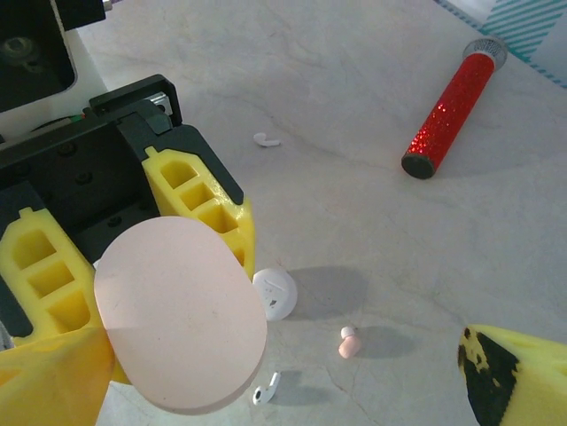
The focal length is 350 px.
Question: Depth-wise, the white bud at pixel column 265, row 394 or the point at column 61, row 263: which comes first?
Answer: The point at column 61, row 263 is in front.

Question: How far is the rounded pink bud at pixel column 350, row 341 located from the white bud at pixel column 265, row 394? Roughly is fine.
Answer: Somewhere around 9 centimetres.

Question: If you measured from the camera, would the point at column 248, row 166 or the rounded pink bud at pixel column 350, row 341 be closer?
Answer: Pretty sure it's the rounded pink bud at pixel column 350, row 341.

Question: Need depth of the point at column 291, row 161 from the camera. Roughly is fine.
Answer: It's about 42 centimetres away.

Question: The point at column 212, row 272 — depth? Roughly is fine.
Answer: Around 10 centimetres.

